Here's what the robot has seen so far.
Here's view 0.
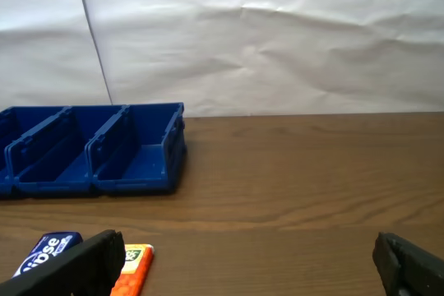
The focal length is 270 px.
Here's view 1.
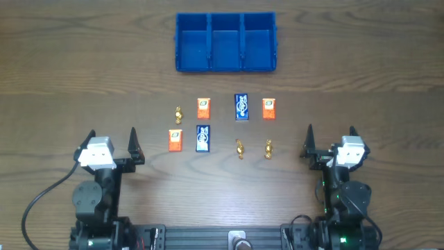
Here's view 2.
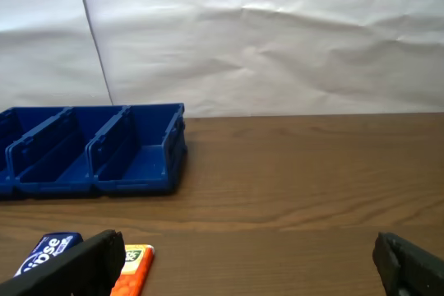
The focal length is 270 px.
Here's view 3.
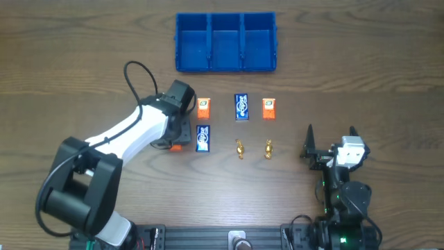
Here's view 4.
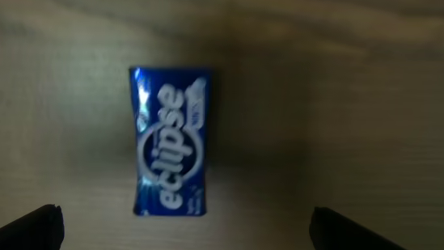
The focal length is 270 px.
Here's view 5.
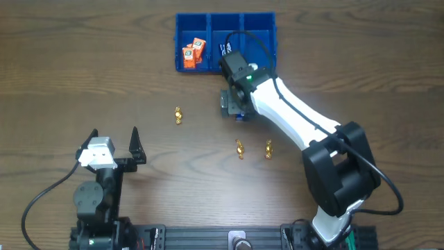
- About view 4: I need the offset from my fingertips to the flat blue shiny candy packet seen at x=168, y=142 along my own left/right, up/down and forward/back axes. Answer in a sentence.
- To touch the flat blue shiny candy packet seen at x=168, y=142, the robot must shift its gripper 1.1 cm left, 0.6 cm up and 3.6 cm forward.
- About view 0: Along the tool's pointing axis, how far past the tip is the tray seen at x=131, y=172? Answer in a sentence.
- The approach-axis offset between the TCP and the tray seen at x=131, y=172 is 28.0 cm.
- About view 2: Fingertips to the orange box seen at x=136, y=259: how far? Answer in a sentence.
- The orange box seen at x=136, y=259 is located 22.1 cm from the end effector's fingertips.
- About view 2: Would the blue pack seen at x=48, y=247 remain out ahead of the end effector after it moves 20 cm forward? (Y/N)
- N
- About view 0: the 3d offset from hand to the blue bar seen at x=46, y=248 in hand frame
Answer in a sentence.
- The arm brings its fingertips to the blue bar seen at x=46, y=248 by translating the gripper 20.1 cm left, 13.2 cm down and 10.5 cm forward.
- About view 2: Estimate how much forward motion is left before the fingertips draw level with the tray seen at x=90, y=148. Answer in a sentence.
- Along the gripper's pointing direction, the tray seen at x=90, y=148 lies ahead of the fingertips by 22.2 cm.
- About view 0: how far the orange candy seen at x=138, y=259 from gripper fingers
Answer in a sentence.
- The gap between the jaw tips and the orange candy seen at x=138, y=259 is about 21.9 cm.
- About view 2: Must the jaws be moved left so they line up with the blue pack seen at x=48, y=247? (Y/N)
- Y
